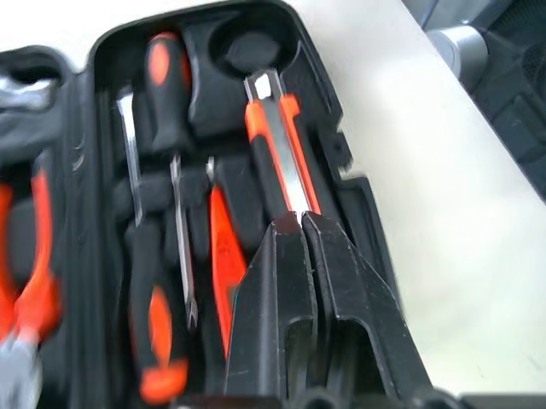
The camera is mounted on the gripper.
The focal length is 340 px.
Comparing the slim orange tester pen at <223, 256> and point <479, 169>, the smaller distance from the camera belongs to the slim orange tester pen at <223, 256>.
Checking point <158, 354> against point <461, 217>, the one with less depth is point <158, 354>.
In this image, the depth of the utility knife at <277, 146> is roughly 17.4 centimetres.
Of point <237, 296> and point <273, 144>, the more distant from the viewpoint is point <273, 144>.
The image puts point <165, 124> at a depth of 19.1 centimetres.
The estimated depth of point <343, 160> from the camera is 17.6 centimetres.
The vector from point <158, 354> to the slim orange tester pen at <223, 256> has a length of 5.3 centimetres.
